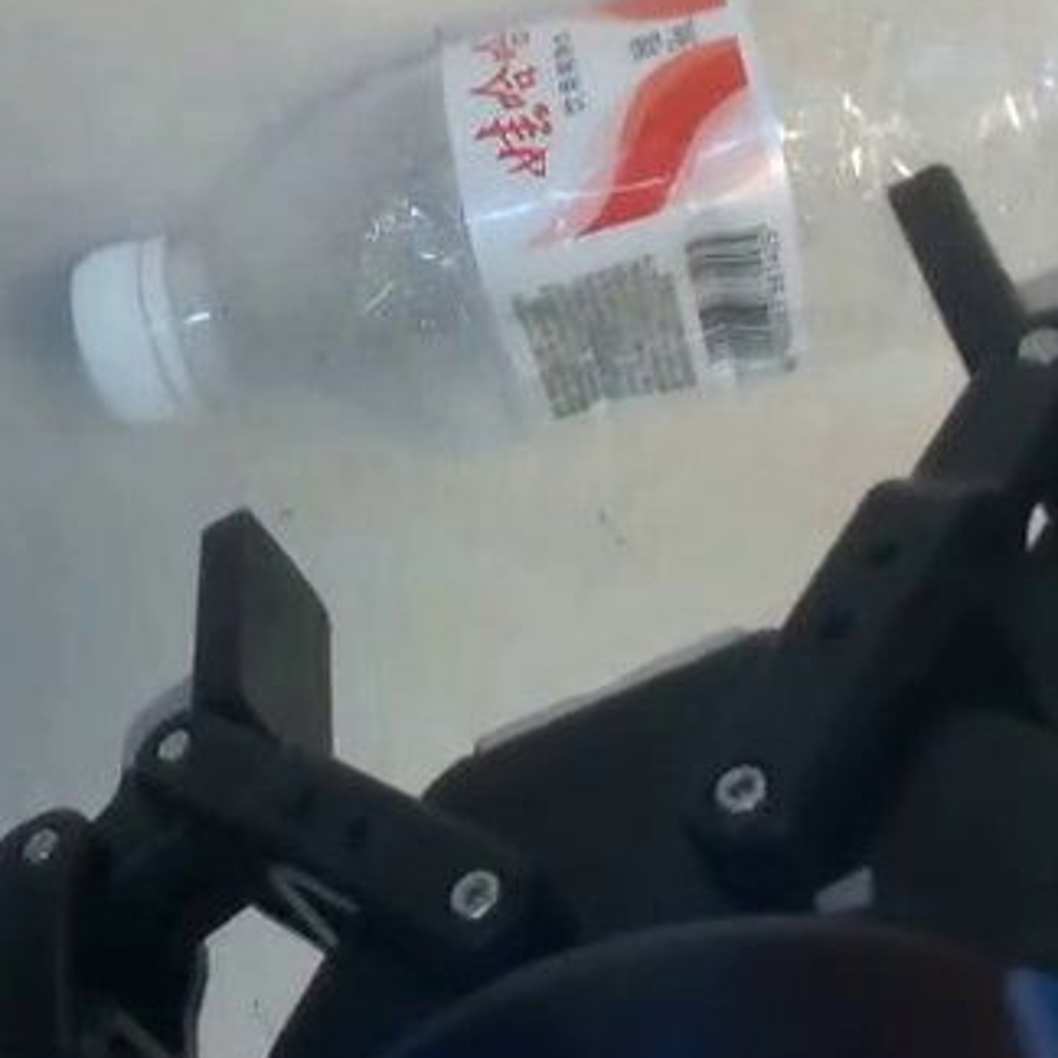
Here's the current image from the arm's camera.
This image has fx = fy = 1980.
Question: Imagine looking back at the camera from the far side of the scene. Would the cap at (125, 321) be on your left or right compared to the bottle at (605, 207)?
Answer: right

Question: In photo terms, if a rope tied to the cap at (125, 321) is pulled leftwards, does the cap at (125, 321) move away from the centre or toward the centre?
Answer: away from the centre

